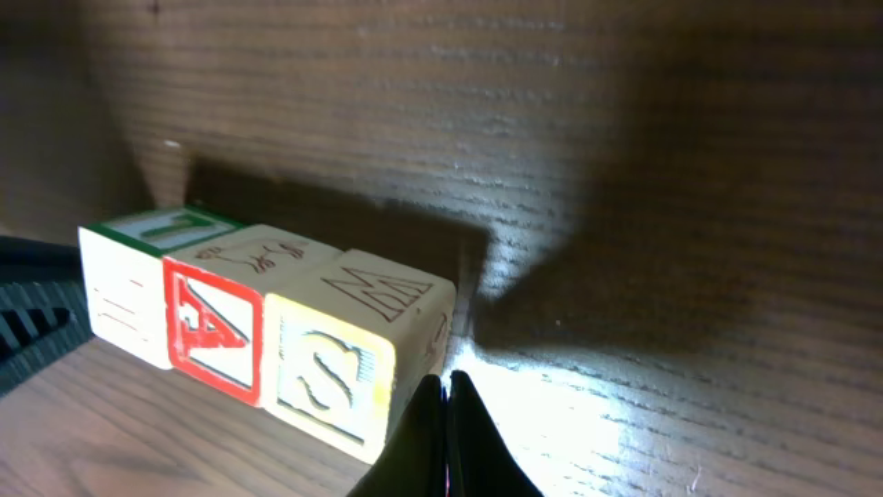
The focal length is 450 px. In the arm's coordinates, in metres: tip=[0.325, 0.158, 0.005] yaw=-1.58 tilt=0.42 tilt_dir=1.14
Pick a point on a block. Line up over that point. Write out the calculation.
Block: at (356, 325)
Where the gripper would land: (463, 371)
Gap right in the image ≈ -0.011 m
Gap up in the image ≈ 0.022 m
Image right, in the arm's axes = (cos(yaw), sin(yaw)) = (cos(-1.58), sin(-1.58)) = (-0.009, -1.000)
Image up, in the arm's axes = (-sin(yaw), cos(yaw)) = (1.000, -0.009)
Move = gap right × image right + gap up × image up = -0.011 × (-0.009, -1.000) + 0.022 × (1.000, -0.009) = (0.022, 0.011) m
New position = tip + move = (0.325, 0.158) + (0.022, 0.011) = (0.347, 0.169) m
Length of the move = √(0.022² + 0.011²) = 0.025 m
Lined up before the move (within 0.02 m)? 0.025 ≥ 0.02, so no
